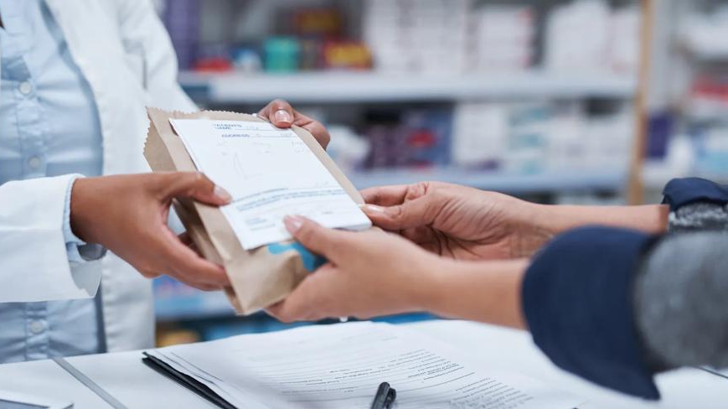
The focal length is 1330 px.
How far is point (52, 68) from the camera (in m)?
1.303
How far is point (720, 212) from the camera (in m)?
1.103
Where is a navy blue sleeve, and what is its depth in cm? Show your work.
Location: (591, 306)
Endpoints: (572, 230), (611, 387)
Size in the image = sqrt((611 - 572)^2 + (387 - 230)^2) = 162 px
Physical size: about 10.3 cm
Depth = focal length * physical size / size in the image = 1330 * 10.3 / 162 = 84.6 cm
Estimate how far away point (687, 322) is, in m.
0.825
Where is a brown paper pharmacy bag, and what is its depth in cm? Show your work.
Location: (215, 230)
Endpoints: (154, 108), (287, 294)
Size in the image = sqrt((287 - 154)^2 + (294 - 108)^2) = 229 px
Physical size: about 17.2 cm
Depth = focal length * physical size / size in the image = 1330 * 17.2 / 229 = 99.9 cm
